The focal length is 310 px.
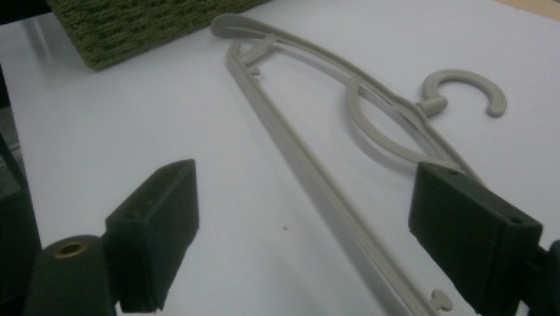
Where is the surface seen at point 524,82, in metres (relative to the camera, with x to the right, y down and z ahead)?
(0.213, -0.066, 0.271)

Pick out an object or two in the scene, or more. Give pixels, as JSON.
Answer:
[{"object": "hanger", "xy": [466, 76]}]

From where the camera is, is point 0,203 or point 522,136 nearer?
point 522,136

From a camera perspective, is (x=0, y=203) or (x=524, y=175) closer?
(x=524, y=175)

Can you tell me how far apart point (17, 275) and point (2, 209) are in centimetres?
9.3

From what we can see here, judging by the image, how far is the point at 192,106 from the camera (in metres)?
0.276

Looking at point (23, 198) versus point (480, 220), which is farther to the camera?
point (23, 198)

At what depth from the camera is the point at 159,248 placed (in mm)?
70

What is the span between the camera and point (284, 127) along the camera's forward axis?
25.1 centimetres

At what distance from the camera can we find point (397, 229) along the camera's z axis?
0.635 feet

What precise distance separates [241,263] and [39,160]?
0.627 ft

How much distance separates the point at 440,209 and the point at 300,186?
0.433 ft

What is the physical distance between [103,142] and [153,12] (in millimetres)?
151

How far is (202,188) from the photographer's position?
221 mm

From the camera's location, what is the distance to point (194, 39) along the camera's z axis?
1.133 feet

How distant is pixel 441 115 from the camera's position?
0.252 meters

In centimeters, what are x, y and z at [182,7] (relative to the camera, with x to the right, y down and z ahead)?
(-10.5, -16.2, 33.1)

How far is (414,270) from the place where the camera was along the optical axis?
17.7 cm
